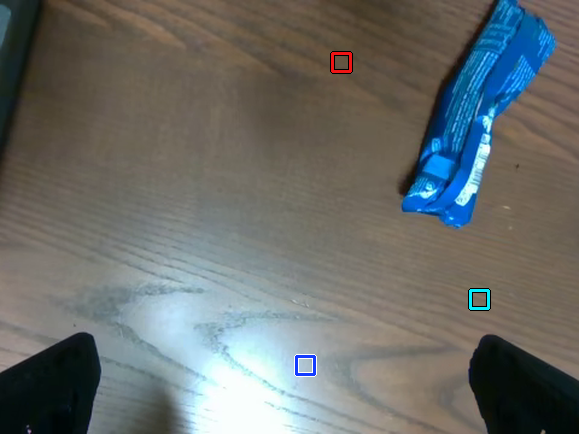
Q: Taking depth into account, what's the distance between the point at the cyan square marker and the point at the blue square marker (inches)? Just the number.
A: 6.4
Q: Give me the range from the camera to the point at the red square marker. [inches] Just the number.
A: 12.4
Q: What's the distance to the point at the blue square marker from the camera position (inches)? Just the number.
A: 13.1
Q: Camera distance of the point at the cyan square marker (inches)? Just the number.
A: 13.5
